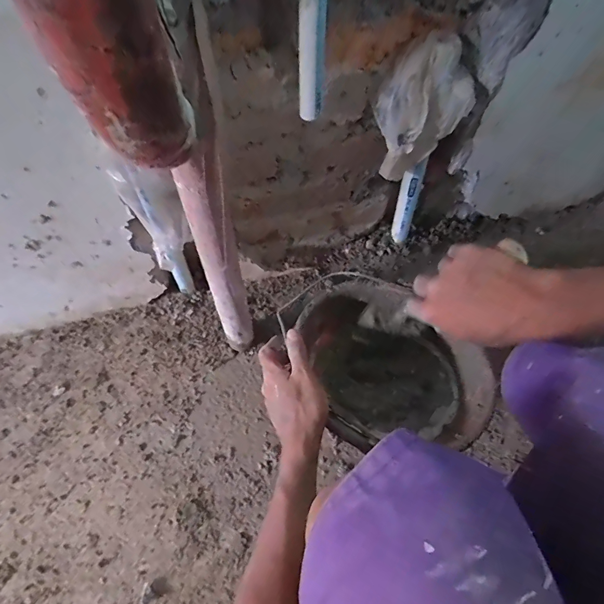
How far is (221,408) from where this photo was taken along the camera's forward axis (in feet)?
2.002

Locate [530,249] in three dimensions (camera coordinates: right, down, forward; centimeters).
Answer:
(47.6, -11.0, 81.4)

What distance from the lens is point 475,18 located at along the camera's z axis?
1.547 feet

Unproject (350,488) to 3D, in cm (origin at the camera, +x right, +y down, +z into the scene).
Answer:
(2.8, 10.7, 22.4)

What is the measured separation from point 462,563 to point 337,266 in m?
0.600

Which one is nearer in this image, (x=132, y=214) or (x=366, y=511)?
(x=366, y=511)

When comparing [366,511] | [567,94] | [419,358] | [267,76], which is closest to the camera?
[366,511]

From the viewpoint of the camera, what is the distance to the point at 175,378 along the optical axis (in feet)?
2.060

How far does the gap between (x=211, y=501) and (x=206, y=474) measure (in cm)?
3.7

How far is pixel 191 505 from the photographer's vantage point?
54.7 centimetres

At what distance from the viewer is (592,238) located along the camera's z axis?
30.00 inches

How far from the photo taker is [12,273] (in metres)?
0.524

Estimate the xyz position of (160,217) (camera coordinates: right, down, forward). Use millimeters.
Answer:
(-180, -107, 495)

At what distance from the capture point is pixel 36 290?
0.567 metres

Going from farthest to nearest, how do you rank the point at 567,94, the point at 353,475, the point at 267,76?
the point at 567,94, the point at 267,76, the point at 353,475

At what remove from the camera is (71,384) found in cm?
61.8

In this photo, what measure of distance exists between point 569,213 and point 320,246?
505mm

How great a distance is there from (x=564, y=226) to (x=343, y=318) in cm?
53.4

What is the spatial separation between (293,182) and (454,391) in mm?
374

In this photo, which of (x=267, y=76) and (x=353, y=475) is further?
(x=267, y=76)

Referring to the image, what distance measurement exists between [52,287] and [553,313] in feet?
2.050

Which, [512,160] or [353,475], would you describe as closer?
[353,475]

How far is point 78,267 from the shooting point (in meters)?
0.553
